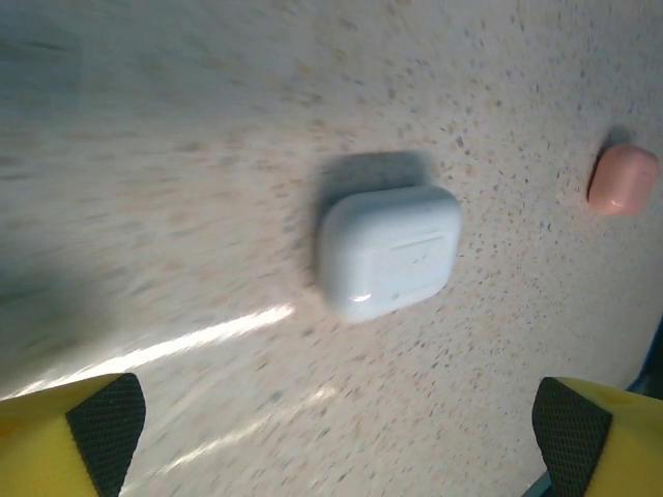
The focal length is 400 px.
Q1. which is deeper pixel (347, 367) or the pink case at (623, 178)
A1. the pink case at (623, 178)

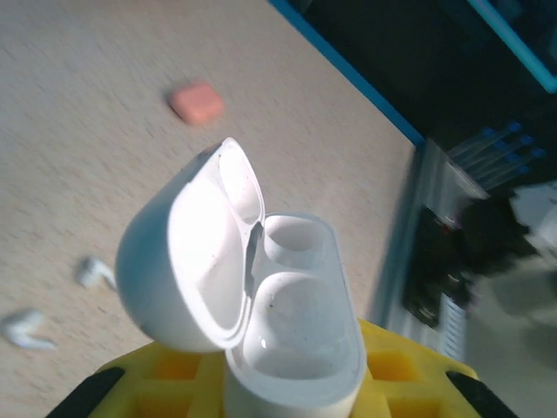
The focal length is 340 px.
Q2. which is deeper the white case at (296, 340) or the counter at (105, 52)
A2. the counter

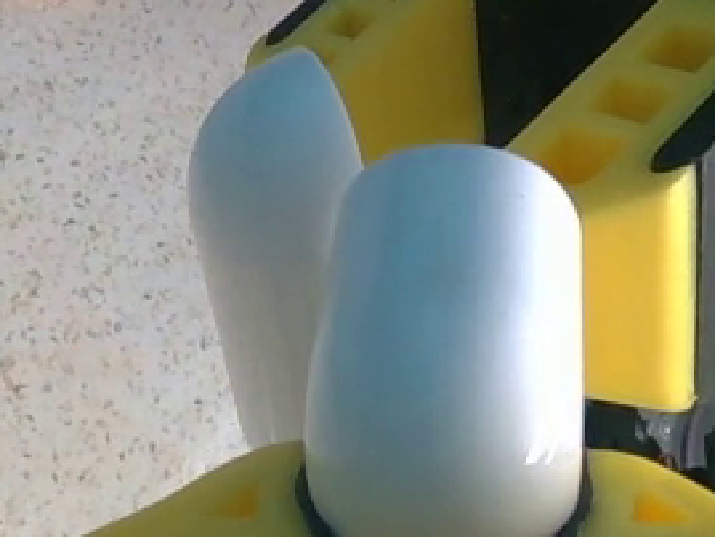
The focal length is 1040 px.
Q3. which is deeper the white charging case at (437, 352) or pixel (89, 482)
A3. pixel (89, 482)

